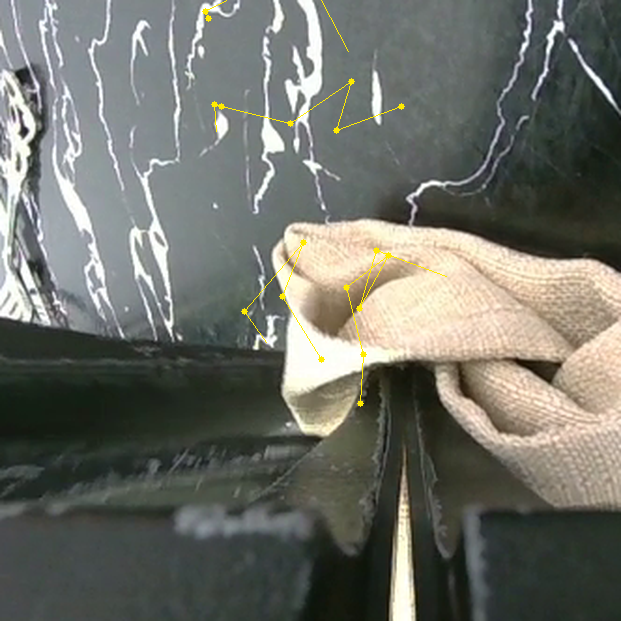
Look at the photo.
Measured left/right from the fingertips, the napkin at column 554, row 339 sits 1 inch to the right.
